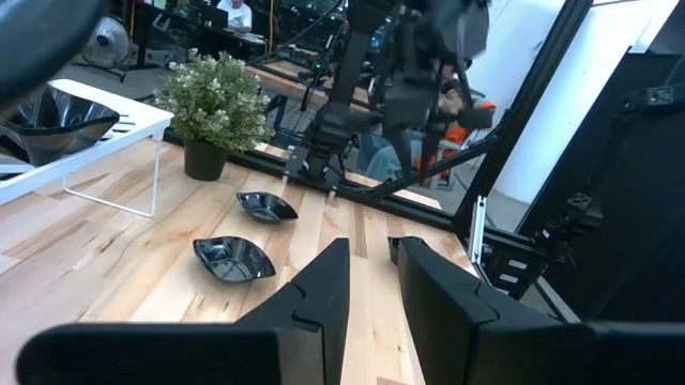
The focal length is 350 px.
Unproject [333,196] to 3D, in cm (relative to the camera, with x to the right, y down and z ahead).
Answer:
(-2.5, 0.0, 75.6)

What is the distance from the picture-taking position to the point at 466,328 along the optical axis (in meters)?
0.061

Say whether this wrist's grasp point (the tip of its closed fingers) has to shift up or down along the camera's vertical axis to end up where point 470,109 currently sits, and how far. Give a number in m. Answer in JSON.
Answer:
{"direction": "up", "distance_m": 0.124}

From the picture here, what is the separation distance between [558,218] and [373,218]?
0.436 meters

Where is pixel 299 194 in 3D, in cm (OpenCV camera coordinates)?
(-9.5, -0.4, 72.4)

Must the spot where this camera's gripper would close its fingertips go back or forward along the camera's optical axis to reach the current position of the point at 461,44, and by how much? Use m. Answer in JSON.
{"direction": "forward", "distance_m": 0.276}

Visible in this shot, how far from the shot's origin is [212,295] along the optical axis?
408 mm

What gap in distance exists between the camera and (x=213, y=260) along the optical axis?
43.2 cm

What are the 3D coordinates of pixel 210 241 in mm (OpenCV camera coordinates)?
(-176, 59, 454)

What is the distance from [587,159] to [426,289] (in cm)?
287.6

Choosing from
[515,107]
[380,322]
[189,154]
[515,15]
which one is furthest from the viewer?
[515,15]

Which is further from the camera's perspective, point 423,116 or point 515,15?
point 515,15

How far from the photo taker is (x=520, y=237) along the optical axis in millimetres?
839

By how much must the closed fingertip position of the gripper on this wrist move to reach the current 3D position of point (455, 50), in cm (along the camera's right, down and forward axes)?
(11.2, -18.0, 27.2)

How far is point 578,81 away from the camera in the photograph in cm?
313.7

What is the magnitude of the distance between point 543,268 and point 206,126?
79.4 cm

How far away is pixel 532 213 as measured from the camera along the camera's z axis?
9.011 feet

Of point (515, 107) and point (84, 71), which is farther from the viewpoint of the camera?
point (84, 71)

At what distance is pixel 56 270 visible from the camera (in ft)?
1.207

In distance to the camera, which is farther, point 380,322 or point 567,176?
point 567,176

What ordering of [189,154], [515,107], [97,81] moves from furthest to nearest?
[97,81]
[515,107]
[189,154]

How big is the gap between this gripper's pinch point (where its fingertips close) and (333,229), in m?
0.534

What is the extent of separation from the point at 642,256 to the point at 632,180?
472 millimetres

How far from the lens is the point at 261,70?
2.021 meters

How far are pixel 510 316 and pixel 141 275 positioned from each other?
17.15 inches

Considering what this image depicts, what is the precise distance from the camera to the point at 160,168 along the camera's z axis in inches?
24.83

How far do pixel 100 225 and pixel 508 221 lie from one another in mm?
3180
